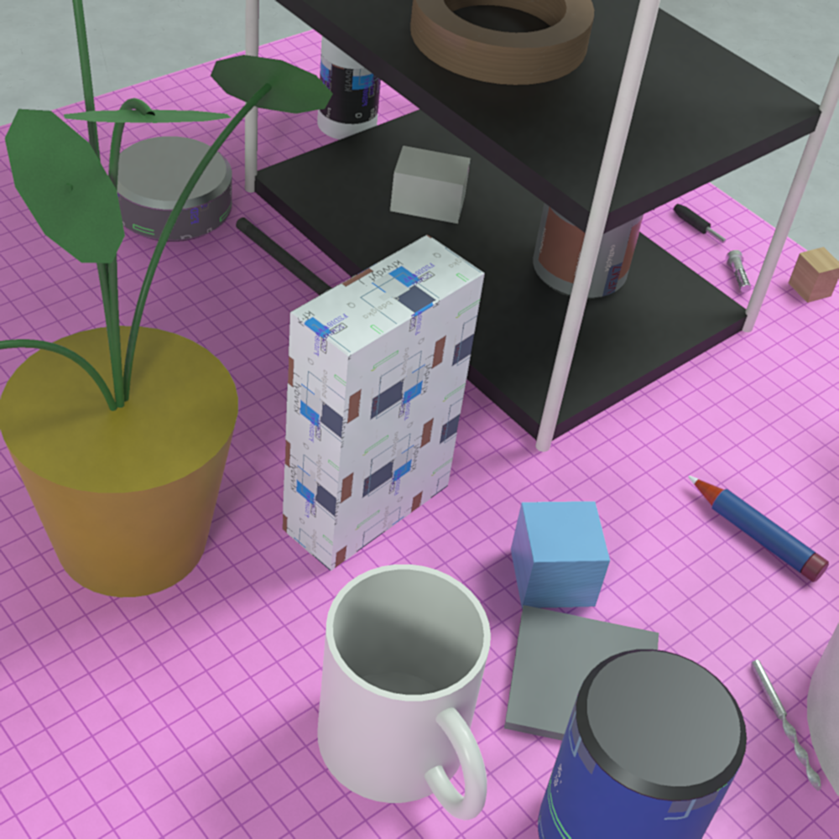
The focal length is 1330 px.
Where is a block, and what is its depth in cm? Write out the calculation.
Position in the image: (429, 184)
Edge pixels: (393, 177), (465, 191)
Apparent span = √((465 - 393)² + (191 - 177)²) = 73 px
Physical span ≈ 5.1 cm
Depth = focal length · physical span / apparent span = 1330 · 5.1 / 73 = 92.9 cm
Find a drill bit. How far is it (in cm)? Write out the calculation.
Position in the image: (786, 725)
Edge pixels: (754, 660), (819, 789)
Apparent span = √((819 - 754)² + (789 - 660)²) = 144 px
Physical span ≈ 7.6 cm
Depth = focal length · physical span / apparent span = 1330 · 7.6 / 144 = 70.2 cm
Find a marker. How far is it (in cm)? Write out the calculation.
Position in the image: (763, 530)
Edge pixels: (689, 476), (823, 573)
Apparent span = √((823 - 689)² + (573 - 476)²) = 165 px
Physical span ≈ 9.8 cm
Depth = focal length · physical span / apparent span = 1330 · 9.8 / 165 = 79.0 cm
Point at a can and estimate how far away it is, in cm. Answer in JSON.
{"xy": [163, 183], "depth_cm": 91.5}
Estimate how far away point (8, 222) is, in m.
0.924
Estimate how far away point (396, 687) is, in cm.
68.8
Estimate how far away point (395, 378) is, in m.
0.669
